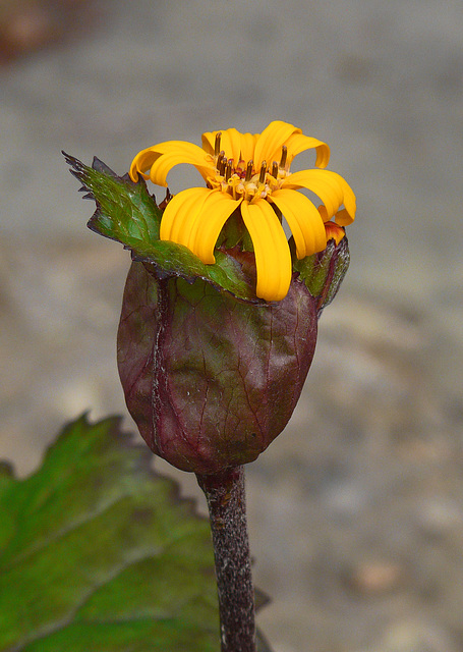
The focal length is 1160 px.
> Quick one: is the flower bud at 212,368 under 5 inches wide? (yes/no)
yes
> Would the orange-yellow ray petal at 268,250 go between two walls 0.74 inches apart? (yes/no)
yes
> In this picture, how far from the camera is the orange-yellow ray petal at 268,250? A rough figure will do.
Relative to the camera, the orange-yellow ray petal at 268,250 sits at a depth of 11 inches.
